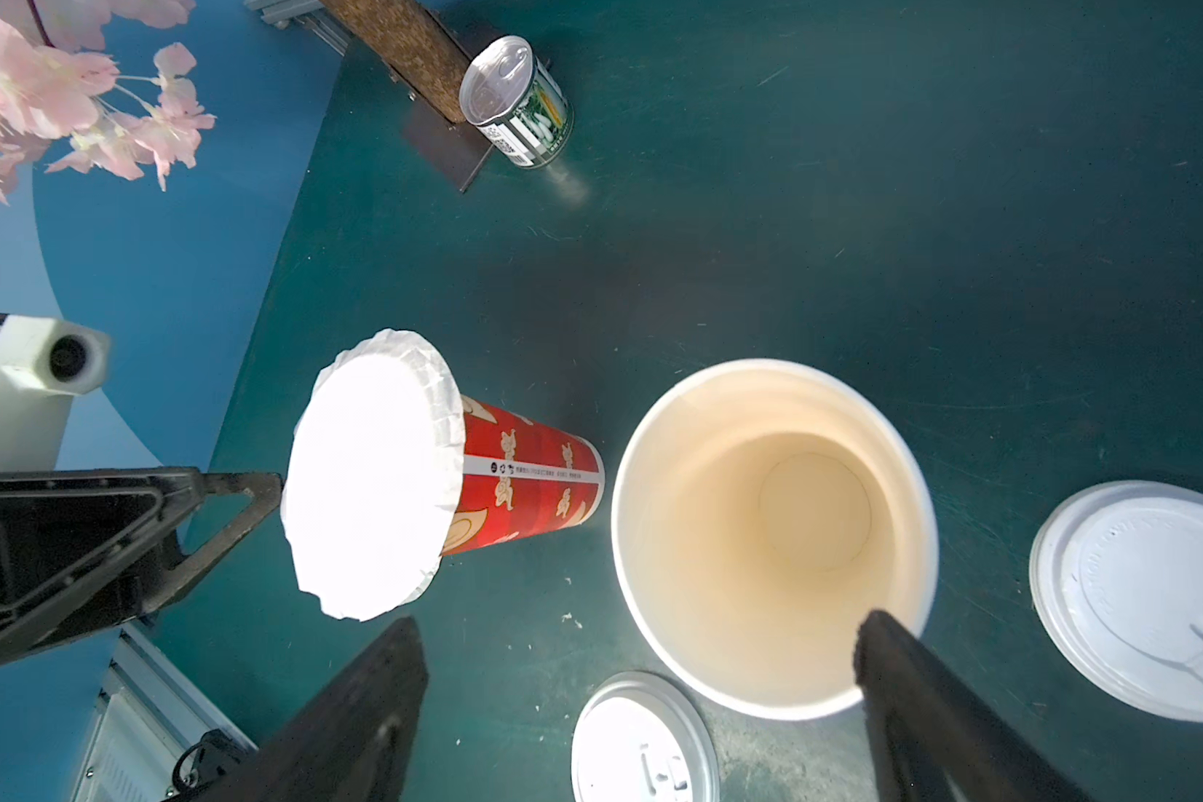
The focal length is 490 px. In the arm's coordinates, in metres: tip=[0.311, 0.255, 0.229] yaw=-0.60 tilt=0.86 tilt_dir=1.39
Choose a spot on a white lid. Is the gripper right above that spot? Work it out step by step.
White lid: pixel (645, 775)
Where the gripper would land: (790, 576)
Offset right in the image ≈ -0.085 m
Offset up in the image ≈ -0.102 m
Image right, in the arm's axes = (cos(yaw), sin(yaw)) = (cos(-0.60), sin(-0.60)) = (0.825, -0.565)
Image up, in the arm's axes = (-sin(yaw), cos(yaw)) = (0.565, 0.825)
Move = offset right × image right + offset up × image up = -0.085 × (0.825, -0.565) + (-0.102) × (0.565, 0.825) = (-0.128, -0.036) m
New position = tip + move = (0.311, 0.255) + (-0.128, -0.036) = (0.183, 0.219) m
Distance to move = √((-0.128)² + (-0.036)²) = 0.133 m
Lined up (within 0.02 m)? 0.133 ≥ 0.02, so no
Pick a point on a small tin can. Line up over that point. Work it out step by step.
Small tin can: pixel (514, 102)
Where the gripper would land: (790, 576)
Offset right in the image ≈ -0.170 m
Offset up in the image ≈ 0.321 m
Image right, in the arm's axes = (cos(yaw), sin(yaw)) = (cos(-0.60), sin(-0.60)) = (0.825, -0.565)
Image up, in the arm's axes = (-sin(yaw), cos(yaw)) = (0.565, 0.825)
Move = offset right × image right + offset up × image up = -0.170 × (0.825, -0.565) + 0.321 × (0.565, 0.825) = (0.041, 0.361) m
New position = tip + move = (0.311, 0.255) + (0.041, 0.361) = (0.352, 0.616) m
Distance to move = √(0.041² + 0.361²) = 0.363 m
Already lined up (within 0.02 m)? 0.363 ≥ 0.02, so no
